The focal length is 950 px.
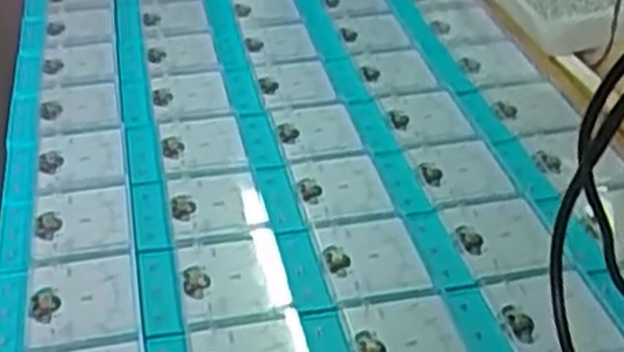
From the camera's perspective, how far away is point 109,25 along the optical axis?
1118mm

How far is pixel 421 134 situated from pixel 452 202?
122mm

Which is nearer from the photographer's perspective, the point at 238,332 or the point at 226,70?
the point at 238,332

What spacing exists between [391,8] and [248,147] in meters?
0.341

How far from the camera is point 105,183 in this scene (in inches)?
33.91

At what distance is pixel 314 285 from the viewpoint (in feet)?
2.446

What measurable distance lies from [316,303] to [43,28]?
58.6cm

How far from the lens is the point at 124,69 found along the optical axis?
104.2 cm

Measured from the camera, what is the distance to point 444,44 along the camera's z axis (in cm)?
107.3

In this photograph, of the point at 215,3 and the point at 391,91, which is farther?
the point at 215,3

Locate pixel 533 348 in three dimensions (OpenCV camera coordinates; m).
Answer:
(0.159, 0.123, 0.689)

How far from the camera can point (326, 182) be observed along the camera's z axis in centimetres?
86.6

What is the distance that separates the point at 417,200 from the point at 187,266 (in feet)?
0.699

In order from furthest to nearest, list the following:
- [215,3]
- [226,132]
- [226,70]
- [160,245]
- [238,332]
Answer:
1. [215,3]
2. [226,70]
3. [226,132]
4. [160,245]
5. [238,332]

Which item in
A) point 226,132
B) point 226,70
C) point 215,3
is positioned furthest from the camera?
point 215,3

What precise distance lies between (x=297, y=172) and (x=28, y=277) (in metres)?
0.261

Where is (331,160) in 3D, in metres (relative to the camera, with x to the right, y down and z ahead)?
(0.019, -0.015, 0.895)

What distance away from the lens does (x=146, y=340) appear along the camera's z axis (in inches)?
27.56

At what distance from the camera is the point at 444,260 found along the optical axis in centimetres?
76.8

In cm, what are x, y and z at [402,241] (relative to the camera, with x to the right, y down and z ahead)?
(7.5, 5.4, 79.2)

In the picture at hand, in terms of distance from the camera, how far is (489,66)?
1.036 meters

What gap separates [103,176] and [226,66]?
0.244 meters

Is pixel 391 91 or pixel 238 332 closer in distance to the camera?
pixel 238 332
